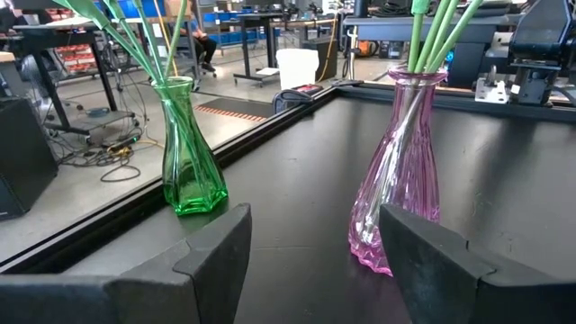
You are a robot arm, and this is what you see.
Is the pink vase at pixel (400, 183)'s center x pixel coordinate less than the green vase at pixel (194, 184)'s? Answer: No.
To pan the camera from the pink vase at pixel (400, 183) toward the green vase at pixel (194, 184), which way should it turn, right or left? Answer: Left.
